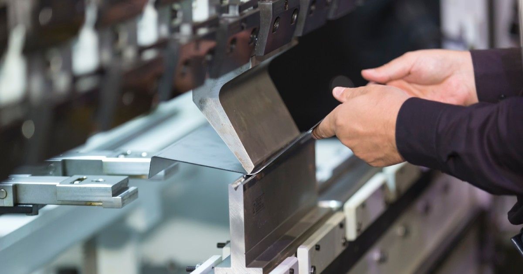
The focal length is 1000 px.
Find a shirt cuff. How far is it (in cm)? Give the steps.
Location: (420, 131)
Edges: (419, 165), (422, 99)
Size in pixels = √((422 - 419)² + (165 - 99)²) = 66 px
Real size ≈ 9.0 cm
Depth = focal length × real size / size in pixels = 1000 × 9.0 / 66 = 136.4 cm
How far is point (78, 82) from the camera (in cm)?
103.5
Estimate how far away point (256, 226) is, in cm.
134.9
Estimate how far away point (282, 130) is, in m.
1.429
